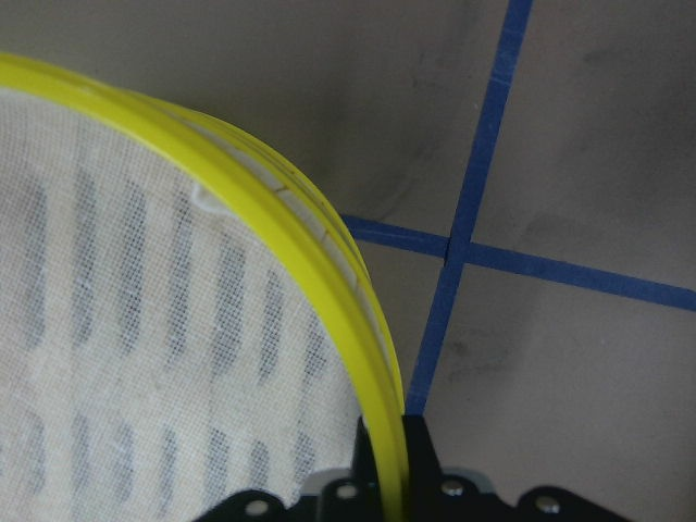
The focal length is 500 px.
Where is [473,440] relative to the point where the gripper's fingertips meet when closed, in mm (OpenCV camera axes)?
(50, 33, 95)

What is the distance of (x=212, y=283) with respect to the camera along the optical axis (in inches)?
5.79

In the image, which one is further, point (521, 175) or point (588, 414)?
point (588, 414)

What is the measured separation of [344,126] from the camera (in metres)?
0.224

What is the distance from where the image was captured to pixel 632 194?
0.232 m

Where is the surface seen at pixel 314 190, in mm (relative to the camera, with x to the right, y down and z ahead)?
(-17, -29, 220)

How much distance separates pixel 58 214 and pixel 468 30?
17.5 cm

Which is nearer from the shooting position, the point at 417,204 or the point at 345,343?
the point at 345,343

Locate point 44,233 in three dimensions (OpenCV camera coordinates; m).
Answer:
(-0.089, -0.007, 0.143)

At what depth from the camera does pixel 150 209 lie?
14.0cm

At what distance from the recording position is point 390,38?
0.712 feet

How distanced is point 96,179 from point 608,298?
0.731 feet

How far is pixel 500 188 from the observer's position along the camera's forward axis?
0.230m

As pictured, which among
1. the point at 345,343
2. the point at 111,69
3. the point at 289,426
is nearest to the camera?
the point at 345,343

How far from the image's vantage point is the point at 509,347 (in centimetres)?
24.5

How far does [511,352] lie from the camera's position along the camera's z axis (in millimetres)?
246

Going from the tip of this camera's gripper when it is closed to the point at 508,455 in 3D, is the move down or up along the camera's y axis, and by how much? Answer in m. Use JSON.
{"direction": "down", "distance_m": 0.041}

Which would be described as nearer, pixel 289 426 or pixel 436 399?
pixel 289 426

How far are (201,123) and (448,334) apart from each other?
15.4 cm

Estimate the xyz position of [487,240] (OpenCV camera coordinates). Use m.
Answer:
(0.062, -0.008, 0.235)

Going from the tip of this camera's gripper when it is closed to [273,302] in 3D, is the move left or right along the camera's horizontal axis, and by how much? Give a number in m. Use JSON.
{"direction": "left", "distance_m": 0.035}

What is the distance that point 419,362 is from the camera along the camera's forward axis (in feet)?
0.807

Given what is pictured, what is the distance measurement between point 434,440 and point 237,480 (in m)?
0.124

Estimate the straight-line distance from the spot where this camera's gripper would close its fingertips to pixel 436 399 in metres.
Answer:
0.096

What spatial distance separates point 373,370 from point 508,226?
0.457ft

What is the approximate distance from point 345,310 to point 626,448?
0.218 metres

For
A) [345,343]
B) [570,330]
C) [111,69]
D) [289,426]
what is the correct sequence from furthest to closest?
[570,330], [111,69], [289,426], [345,343]
